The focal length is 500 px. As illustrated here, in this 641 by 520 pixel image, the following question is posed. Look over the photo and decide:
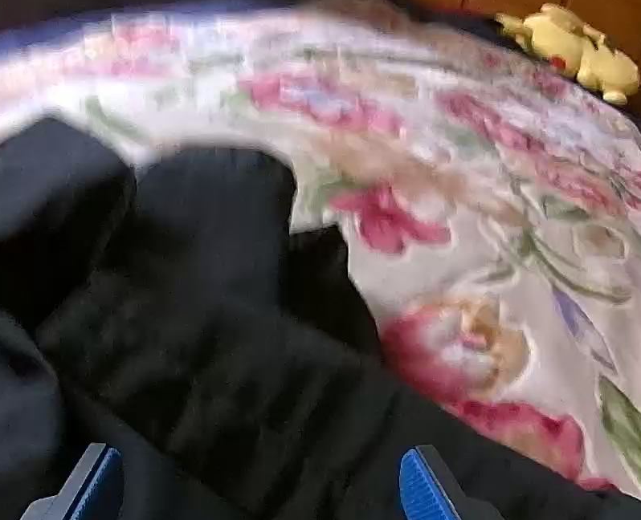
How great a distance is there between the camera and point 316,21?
1125 mm

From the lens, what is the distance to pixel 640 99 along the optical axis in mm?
1272

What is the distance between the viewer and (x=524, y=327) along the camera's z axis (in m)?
0.372

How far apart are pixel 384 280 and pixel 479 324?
3.09 inches

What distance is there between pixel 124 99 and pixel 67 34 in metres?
0.315

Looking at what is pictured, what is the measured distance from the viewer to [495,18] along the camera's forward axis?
4.475 feet

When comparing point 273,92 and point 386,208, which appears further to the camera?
point 273,92

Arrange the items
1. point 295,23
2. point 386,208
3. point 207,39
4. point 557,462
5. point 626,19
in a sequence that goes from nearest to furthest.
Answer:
point 557,462
point 386,208
point 207,39
point 295,23
point 626,19

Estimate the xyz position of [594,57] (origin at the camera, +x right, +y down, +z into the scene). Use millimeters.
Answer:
(780, -593, 1184)

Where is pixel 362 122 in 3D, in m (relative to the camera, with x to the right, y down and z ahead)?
(0.056, -0.177, 0.627)

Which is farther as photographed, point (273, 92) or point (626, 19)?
point (626, 19)

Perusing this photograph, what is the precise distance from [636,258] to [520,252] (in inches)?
9.40

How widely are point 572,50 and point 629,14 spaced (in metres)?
0.327

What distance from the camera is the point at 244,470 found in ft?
0.551

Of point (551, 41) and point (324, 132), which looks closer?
point (324, 132)

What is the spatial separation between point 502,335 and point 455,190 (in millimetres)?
223

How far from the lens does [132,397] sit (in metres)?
0.175

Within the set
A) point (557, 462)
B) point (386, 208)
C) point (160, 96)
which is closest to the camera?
point (557, 462)

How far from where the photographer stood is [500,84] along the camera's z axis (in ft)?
3.705

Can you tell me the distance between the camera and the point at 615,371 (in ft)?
1.187

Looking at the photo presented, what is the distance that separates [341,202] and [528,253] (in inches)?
7.58

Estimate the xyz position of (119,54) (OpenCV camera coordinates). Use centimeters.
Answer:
(-27.9, -30.6, 64.1)

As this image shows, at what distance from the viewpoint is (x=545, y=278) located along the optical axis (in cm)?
44.0
